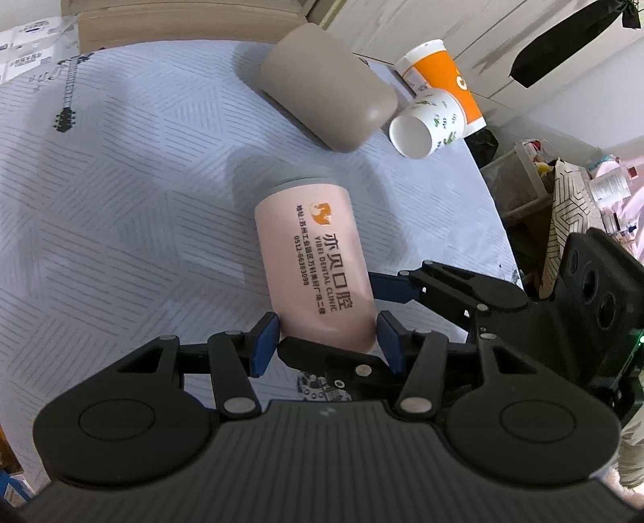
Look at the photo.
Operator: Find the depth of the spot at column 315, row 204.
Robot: Approx. 15.4 cm.
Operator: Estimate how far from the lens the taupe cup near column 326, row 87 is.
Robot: Approx. 19.6 cm.
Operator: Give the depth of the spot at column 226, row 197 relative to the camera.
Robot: Approx. 19.5 cm.
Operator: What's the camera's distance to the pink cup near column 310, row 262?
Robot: Approx. 14.7 cm.
